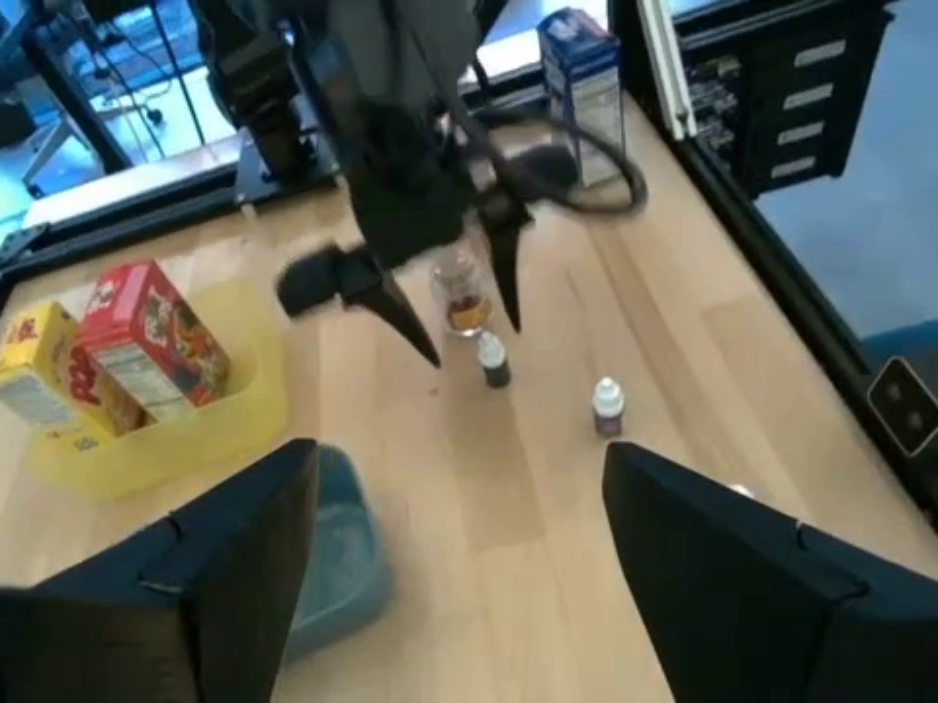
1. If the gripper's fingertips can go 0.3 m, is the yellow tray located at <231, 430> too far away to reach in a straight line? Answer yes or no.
yes
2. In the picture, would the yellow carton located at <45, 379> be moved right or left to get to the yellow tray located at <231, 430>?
right
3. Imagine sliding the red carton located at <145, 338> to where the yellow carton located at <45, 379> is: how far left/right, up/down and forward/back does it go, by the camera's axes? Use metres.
left by 0.066 / down by 0.028 / back by 0.005
